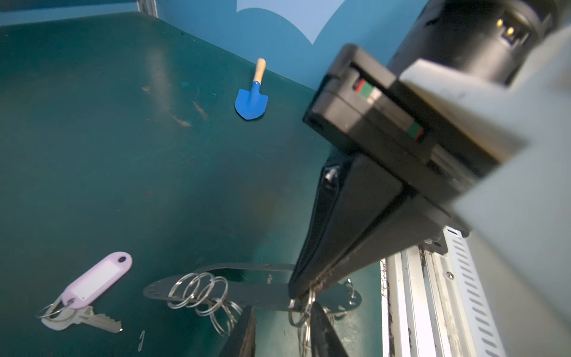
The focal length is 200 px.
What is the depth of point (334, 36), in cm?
48.2
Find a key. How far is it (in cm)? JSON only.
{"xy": [100, 320], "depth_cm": 15.2}
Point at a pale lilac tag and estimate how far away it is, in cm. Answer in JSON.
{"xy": [84, 290], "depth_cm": 15.8}
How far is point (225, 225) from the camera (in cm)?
22.8
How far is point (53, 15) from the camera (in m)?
0.395
